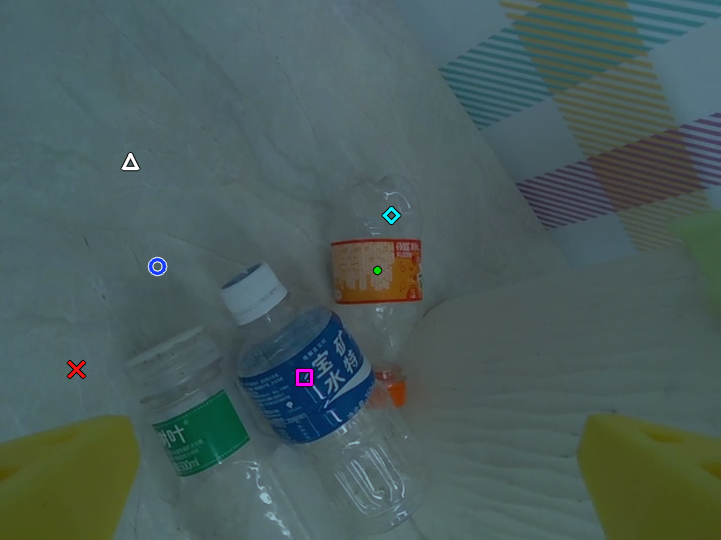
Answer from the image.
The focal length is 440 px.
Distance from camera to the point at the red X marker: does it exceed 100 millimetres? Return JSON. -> {"estimate": true}
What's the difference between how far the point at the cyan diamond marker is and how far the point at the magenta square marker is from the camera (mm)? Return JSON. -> {"estimate_mm": 78}
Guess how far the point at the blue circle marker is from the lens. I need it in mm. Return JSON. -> {"estimate_mm": 234}
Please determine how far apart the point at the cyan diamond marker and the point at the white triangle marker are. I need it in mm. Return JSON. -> {"estimate_mm": 157}
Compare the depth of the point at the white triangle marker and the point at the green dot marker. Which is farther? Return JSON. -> {"estimate": "point at the green dot marker"}
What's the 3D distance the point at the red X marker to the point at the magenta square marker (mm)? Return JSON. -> {"estimate_mm": 104}
